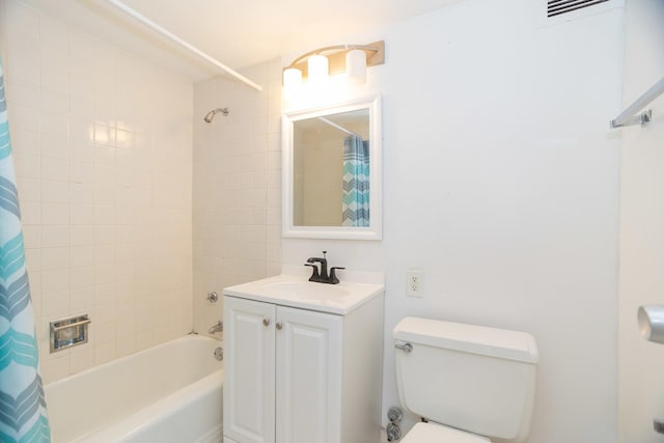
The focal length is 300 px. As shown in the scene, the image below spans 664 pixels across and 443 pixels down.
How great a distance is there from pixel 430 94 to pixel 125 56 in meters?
1.75

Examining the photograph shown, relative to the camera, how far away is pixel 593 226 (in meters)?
1.15

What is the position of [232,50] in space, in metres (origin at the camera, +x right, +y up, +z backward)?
(-0.58, 1.00, -1.78)

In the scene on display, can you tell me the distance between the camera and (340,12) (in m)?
1.46

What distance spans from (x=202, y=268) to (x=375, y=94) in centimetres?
161

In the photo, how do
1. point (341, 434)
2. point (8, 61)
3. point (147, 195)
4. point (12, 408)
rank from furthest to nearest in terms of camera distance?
point (147, 195)
point (8, 61)
point (341, 434)
point (12, 408)

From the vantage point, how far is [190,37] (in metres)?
1.67

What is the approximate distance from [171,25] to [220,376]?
5.97 ft

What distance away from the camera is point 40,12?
4.71ft

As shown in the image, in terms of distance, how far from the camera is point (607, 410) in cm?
112

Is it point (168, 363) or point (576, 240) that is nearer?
point (576, 240)

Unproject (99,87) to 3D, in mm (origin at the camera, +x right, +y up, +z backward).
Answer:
(-1280, 736, -1673)

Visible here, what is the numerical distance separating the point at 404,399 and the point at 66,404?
162 centimetres

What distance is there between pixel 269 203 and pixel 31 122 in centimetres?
116

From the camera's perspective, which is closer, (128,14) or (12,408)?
(12,408)

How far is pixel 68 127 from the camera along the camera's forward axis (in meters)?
1.55

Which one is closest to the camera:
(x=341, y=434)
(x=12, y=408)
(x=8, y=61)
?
(x=12, y=408)

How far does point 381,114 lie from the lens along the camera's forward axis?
1509 millimetres

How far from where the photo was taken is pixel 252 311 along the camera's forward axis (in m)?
1.35

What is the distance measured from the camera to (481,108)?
1325 mm

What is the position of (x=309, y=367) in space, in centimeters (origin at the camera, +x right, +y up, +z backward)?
(-9, -58, -120)

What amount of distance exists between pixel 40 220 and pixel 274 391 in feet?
4.46

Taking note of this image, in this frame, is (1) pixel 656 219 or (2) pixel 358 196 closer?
(1) pixel 656 219
